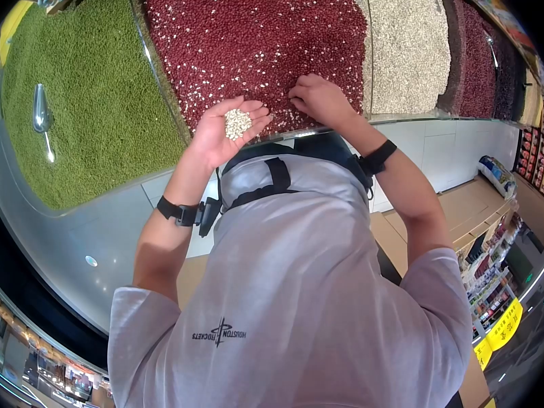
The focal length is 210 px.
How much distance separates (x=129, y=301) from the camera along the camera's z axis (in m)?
0.216

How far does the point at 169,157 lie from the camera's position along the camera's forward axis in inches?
17.54

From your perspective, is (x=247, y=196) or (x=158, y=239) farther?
(x=247, y=196)

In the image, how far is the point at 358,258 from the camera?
263 millimetres

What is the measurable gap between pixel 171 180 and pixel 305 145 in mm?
714

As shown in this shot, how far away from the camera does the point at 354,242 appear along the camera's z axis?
0.291 metres

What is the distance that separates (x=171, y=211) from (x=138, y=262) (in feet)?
0.364

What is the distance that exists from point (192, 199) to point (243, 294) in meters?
0.194

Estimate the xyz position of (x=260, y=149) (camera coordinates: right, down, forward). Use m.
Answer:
(-0.029, -0.138, 0.517)

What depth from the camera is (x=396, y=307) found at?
18.3 cm

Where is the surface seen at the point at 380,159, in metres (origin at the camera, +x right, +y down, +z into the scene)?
(0.192, -0.079, 0.328)

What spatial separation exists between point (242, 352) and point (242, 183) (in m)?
0.333

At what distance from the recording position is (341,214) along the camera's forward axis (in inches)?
12.92

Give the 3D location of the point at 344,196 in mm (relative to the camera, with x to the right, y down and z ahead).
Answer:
(134, -14, 371)

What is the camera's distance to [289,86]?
0.386m

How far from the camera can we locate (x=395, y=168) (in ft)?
1.006

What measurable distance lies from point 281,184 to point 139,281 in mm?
301

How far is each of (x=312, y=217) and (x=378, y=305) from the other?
157 millimetres

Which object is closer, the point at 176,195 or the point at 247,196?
the point at 176,195

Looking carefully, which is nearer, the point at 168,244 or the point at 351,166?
the point at 168,244

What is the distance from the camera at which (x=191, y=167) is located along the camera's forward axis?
1.024ft
